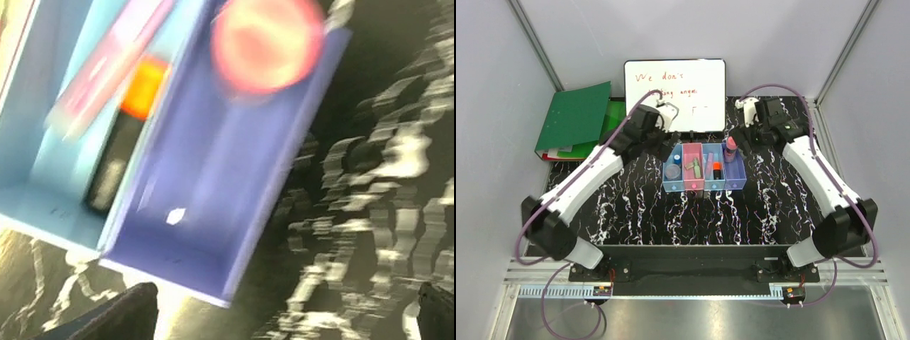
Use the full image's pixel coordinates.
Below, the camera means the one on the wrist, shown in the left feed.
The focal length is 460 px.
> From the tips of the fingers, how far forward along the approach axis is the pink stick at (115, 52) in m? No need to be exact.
0.19 m
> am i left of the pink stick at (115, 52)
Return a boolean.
false
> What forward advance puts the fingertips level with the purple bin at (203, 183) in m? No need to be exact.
0.16 m
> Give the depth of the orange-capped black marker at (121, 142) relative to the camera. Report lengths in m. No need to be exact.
0.31 m
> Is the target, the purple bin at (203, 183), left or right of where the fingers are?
left
